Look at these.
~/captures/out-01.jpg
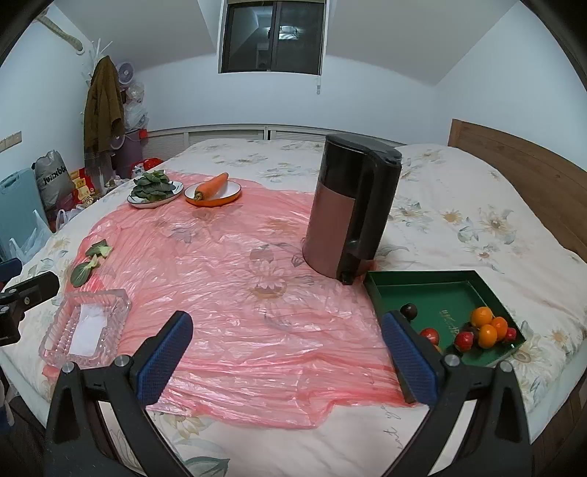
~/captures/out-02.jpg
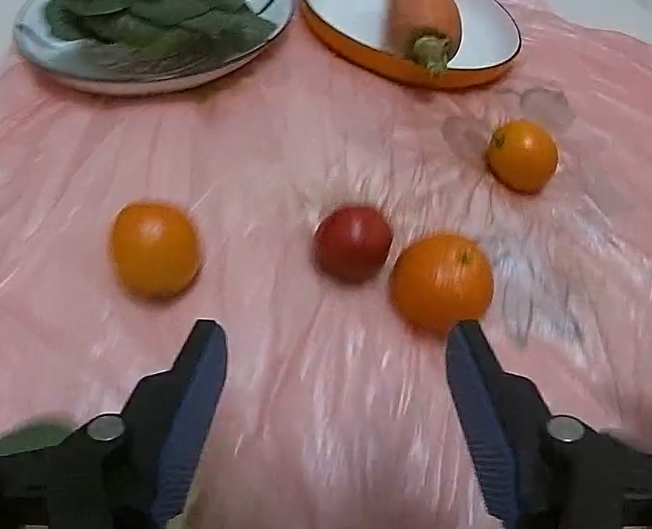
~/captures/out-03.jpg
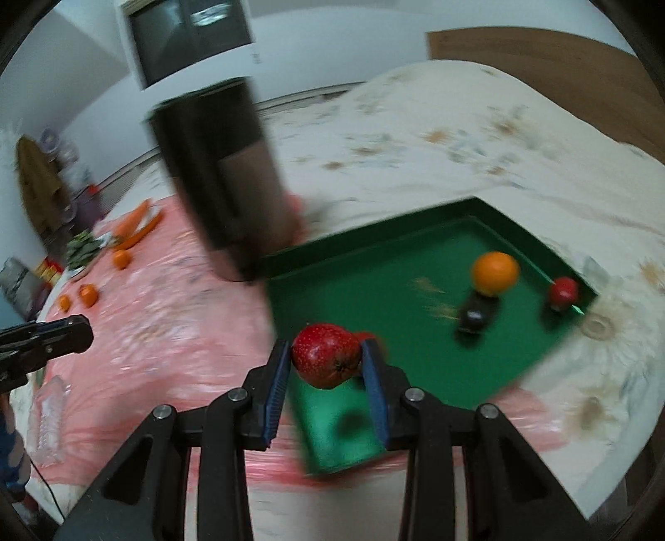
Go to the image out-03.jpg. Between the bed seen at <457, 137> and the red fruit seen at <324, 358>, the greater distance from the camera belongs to the bed.
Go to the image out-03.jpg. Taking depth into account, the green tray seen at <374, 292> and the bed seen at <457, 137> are 486 mm apart.
